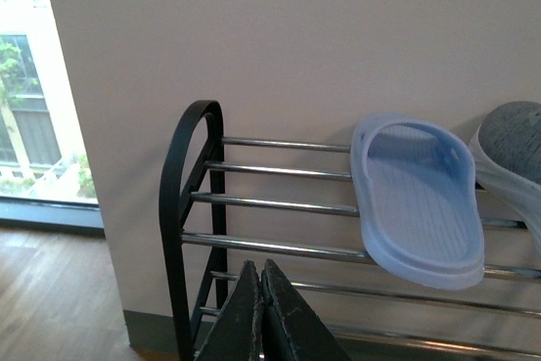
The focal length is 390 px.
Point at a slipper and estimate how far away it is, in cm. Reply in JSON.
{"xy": [414, 177], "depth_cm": 35.0}
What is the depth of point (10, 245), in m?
1.03
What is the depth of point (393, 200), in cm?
31.9
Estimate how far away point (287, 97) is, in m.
0.45
